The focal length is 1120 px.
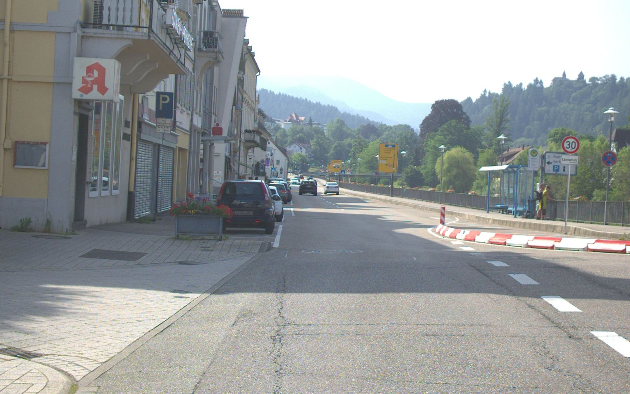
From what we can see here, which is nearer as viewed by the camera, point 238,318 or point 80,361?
point 80,361

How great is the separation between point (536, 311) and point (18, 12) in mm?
13704

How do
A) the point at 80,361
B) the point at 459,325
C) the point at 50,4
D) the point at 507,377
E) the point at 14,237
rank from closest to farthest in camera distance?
the point at 507,377 < the point at 80,361 < the point at 459,325 < the point at 14,237 < the point at 50,4

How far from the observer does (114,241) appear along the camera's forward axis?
20.9 meters

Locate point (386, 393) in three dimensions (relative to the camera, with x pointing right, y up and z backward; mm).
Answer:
(504, -1358, -7685)

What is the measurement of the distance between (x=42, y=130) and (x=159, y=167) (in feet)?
40.5

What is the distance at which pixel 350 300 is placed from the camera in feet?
43.5

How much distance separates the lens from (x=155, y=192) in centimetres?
3369

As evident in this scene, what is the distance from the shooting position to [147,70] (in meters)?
27.4

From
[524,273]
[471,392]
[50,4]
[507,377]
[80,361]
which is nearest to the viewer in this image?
[471,392]

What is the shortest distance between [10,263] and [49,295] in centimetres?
360

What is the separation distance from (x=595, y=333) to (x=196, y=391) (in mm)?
4538

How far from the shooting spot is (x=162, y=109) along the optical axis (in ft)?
115

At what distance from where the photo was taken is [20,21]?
22227 mm

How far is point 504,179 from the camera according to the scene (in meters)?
61.8

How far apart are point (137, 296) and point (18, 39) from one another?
1040cm

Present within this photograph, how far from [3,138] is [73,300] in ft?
34.2

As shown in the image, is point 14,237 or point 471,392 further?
point 14,237

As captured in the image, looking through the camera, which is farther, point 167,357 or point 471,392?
point 167,357

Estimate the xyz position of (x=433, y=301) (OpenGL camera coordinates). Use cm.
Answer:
(140, -125, -1306)

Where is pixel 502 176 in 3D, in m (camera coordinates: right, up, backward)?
(10.39, 0.92, -61.63)

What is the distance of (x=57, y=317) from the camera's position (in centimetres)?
1124

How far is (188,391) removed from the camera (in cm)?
776
